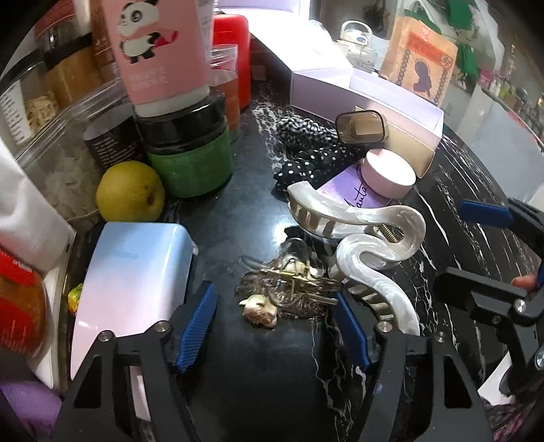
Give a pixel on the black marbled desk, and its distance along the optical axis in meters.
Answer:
[245, 211], 0.166 meters

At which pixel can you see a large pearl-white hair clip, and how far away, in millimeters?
(367, 238), 111 millimeters

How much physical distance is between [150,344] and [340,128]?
20.6 centimetres

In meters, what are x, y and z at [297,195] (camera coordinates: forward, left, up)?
(0.126, -0.016, 0.021)

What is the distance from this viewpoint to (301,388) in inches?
3.77

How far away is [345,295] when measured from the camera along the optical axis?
0.326 feet

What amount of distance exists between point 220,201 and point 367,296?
0.133 meters

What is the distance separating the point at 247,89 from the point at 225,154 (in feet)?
0.562

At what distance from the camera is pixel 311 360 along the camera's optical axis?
0.347 feet

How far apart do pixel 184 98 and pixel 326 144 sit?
146 mm

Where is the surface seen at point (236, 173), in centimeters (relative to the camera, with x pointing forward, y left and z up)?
(19.1, 3.3, 5.3)

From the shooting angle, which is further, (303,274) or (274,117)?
(274,117)

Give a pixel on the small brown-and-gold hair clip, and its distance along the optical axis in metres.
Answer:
[292,285], 0.103 metres

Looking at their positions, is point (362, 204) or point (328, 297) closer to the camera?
point (328, 297)

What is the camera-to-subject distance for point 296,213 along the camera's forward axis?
0.133m

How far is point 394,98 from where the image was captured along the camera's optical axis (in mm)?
320

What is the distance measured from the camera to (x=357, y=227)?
122mm

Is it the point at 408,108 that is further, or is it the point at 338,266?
the point at 408,108

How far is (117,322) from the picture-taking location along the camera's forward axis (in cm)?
8.1

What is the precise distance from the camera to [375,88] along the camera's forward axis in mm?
335
